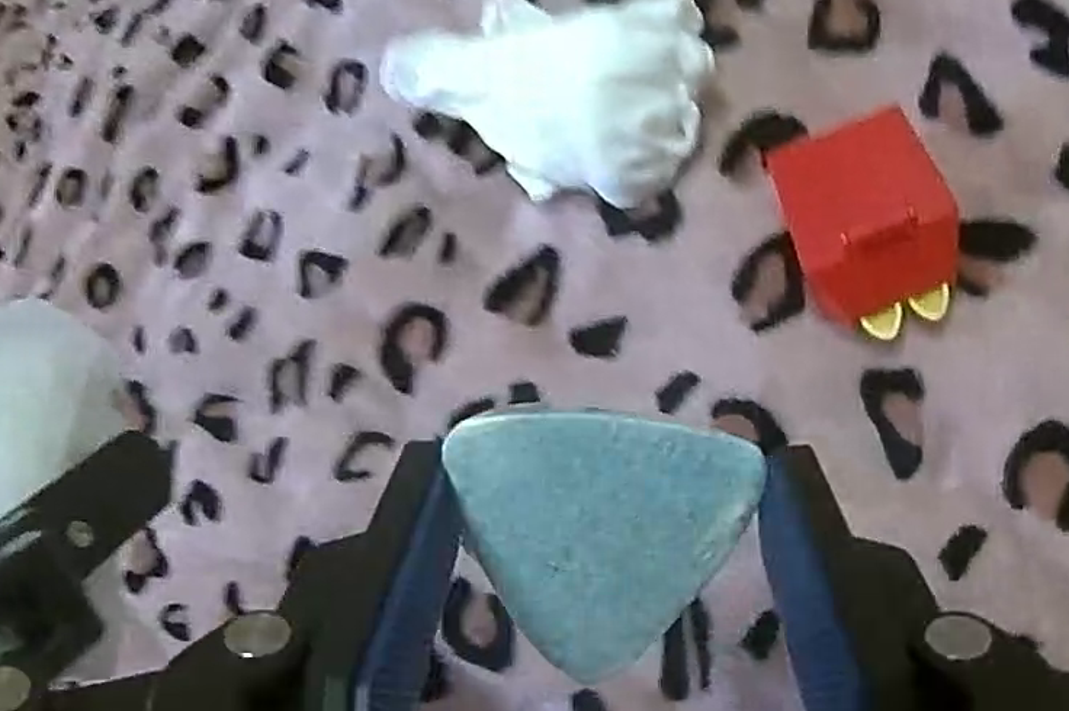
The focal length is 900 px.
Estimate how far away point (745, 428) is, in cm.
28.9
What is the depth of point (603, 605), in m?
0.11
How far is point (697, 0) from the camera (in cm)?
35.7
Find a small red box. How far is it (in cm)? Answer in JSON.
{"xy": [863, 212], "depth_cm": 26.4}
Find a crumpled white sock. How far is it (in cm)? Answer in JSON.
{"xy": [571, 97], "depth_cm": 31.8}
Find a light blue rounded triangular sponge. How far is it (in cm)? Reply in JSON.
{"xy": [600, 530], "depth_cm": 11.7}
